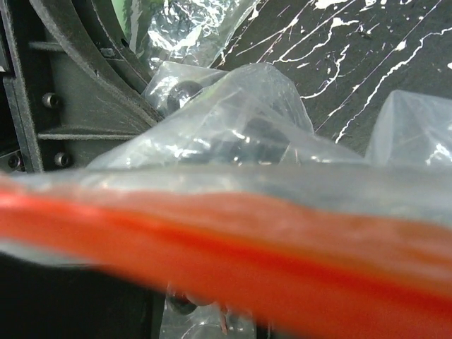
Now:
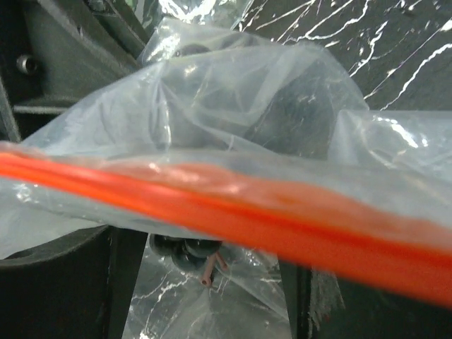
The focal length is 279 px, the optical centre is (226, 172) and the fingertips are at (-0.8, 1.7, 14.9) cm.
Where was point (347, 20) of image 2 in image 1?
[314, 44]
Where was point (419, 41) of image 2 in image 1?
[378, 59]
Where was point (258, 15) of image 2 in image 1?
[238, 43]
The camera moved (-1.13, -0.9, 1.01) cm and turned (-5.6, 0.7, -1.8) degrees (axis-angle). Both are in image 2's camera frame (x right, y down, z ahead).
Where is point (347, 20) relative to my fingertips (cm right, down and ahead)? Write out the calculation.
Same point in image 1: (314, 44)
Lens distortion: small
With the camera's turn undone = (314, 44) rotated by (5.6, -0.7, 1.8) degrees = (319, 13)
Parallax in x = 319 - 347 = -28 px
Pixels from centre = 319 - 226 = 93 px
Depth = (focal length * move right - pixels from centre * move ahead) / parallax = (279 * (-1.13) - 93 * 1.01) / (-28) = (-315.27 - 93.93) / (-28) = -409.2 / (-28) = 14.6 cm
Right of the camera ≈ 6.4 cm
Down from the camera ≈ -8.1 cm
Offset = (right, down, depth) - fingertips = (6.4, -8.1, 14.6) - (-0.8, 1.7, 14.9) = (7.2, -9.8, -0.3) cm
Between the fingers? no
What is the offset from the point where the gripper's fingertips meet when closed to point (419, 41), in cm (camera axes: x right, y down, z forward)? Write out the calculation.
Same point in image 1: (378, 59)
Lens distortion: small
With the camera's turn undone = (378, 59) rotated by (5.6, -0.7, 1.8) degrees = (384, 32)
Parallax in x = 384 - 419 = -35 px
Pixels from centre = 384 - 226 = 158 px
Depth = (focal length * move right - pixels from centre * move ahead) / parallax = (279 * (-1.13) - 158 * 1.01) / (-35) = (-315.27 - 159.58) / (-35) = -474.85 / (-35) = 13.6 cm
Right of the camera ≈ 9.6 cm
Down from the camera ≈ -6.5 cm
Offset = (right, down, depth) - fingertips = (9.6, -6.5, 13.6) - (-0.8, 1.7, 14.9) = (10.4, -8.2, -1.3) cm
Between the fingers? no
